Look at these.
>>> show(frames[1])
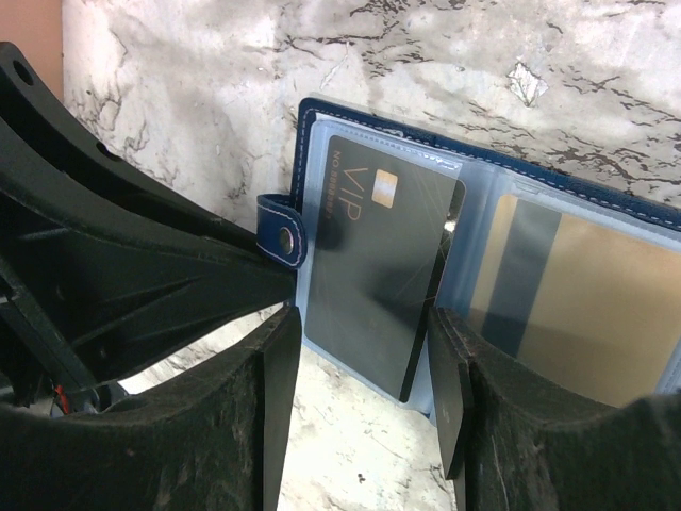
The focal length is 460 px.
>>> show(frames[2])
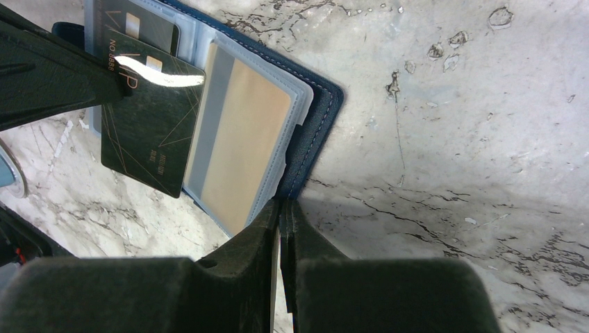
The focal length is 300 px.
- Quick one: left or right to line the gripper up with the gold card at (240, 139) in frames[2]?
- left
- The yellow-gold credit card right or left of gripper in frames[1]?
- right
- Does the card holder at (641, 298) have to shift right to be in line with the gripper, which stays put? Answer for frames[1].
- no
